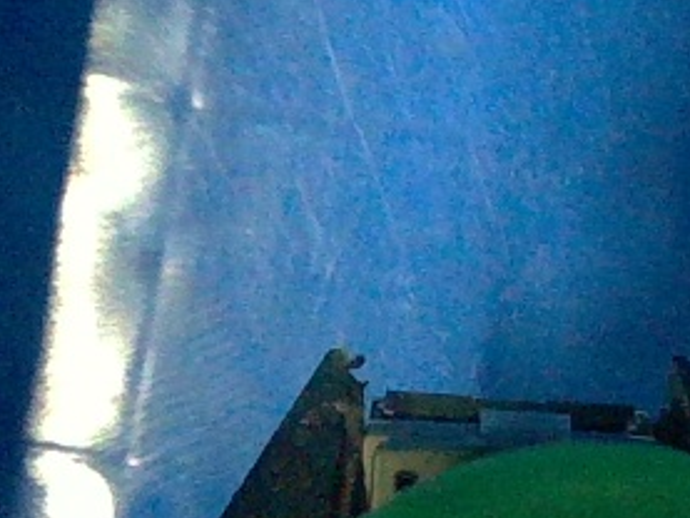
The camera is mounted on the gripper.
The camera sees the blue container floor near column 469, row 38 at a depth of 17.2 centimetres.
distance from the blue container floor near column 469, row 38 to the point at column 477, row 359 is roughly 5.6 centimetres
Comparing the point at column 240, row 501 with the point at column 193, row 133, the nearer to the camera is the point at column 240, row 501.
